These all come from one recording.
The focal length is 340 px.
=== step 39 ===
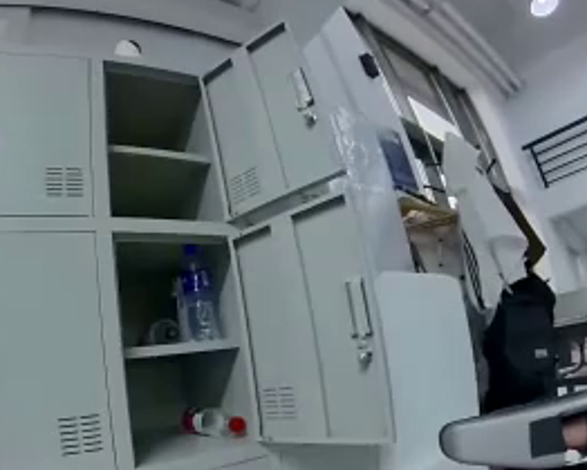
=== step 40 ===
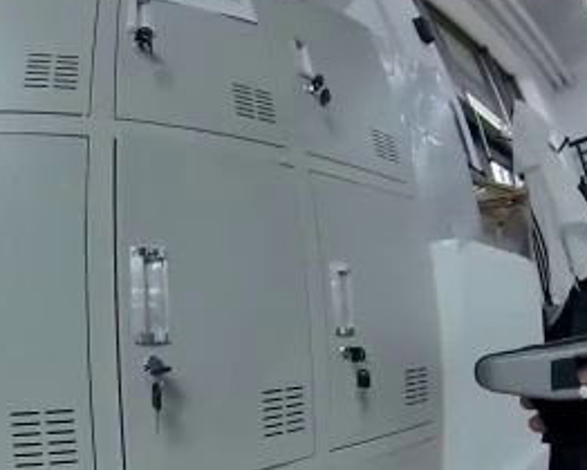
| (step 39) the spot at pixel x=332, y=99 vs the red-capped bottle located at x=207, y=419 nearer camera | The red-capped bottle located at x=207, y=419 |
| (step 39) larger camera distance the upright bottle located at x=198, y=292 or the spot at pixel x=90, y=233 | The upright bottle located at x=198, y=292 |
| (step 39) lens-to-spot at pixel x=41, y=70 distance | 59.8 centimeters |
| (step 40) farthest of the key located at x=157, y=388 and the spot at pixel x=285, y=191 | The spot at pixel x=285, y=191 |
